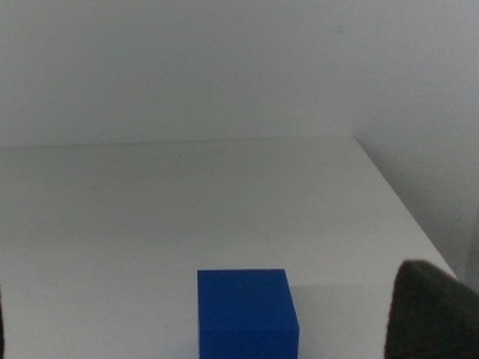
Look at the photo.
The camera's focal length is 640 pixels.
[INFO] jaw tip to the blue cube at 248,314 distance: 217 millimetres
